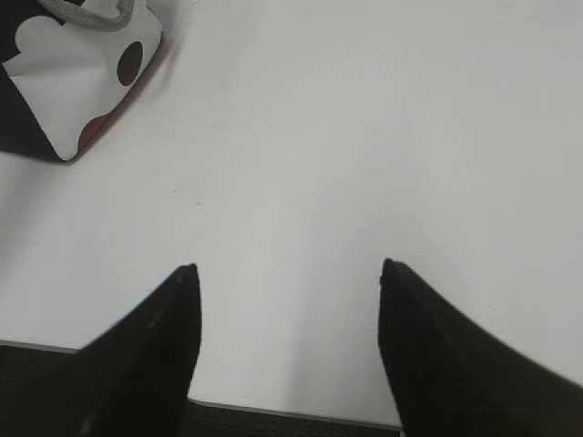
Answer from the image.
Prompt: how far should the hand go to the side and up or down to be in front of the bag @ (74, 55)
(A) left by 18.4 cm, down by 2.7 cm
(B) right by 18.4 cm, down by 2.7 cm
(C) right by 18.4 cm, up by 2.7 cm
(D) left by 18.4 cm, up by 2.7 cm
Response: D

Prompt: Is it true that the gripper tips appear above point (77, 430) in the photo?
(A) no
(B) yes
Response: B

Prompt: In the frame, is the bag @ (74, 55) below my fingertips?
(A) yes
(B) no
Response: B

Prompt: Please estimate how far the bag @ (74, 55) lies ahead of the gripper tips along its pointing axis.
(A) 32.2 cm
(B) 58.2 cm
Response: A

